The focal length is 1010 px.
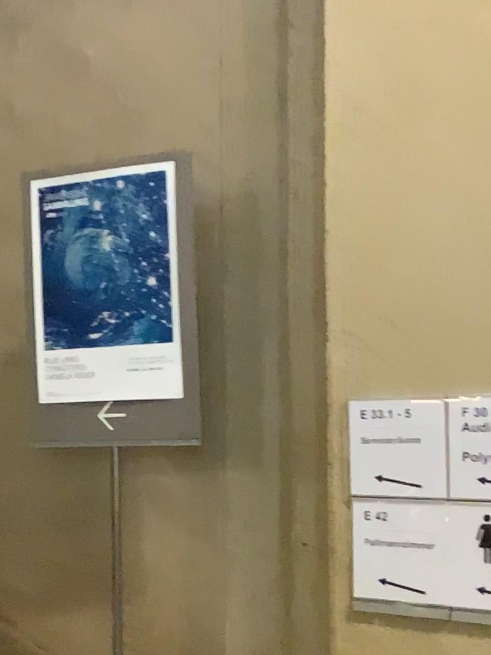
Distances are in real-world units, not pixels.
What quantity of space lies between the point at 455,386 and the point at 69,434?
42.2 inches

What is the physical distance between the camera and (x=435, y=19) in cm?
218

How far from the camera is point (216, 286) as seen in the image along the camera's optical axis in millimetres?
2813

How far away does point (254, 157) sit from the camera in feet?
9.13

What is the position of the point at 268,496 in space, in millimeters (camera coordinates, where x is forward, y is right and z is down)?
(2659, 62, 444)

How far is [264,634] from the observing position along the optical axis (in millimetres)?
2646

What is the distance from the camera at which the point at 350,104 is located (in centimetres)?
226

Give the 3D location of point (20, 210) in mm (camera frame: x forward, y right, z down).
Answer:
(3222, -713, -373)

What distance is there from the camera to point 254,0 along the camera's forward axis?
2827 millimetres

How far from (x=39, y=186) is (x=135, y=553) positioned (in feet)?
3.51

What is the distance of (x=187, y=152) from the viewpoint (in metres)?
2.89

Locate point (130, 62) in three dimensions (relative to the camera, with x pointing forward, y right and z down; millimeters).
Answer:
(3040, -341, -782)

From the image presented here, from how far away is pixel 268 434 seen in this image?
2.66 m

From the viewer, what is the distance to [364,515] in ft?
7.05
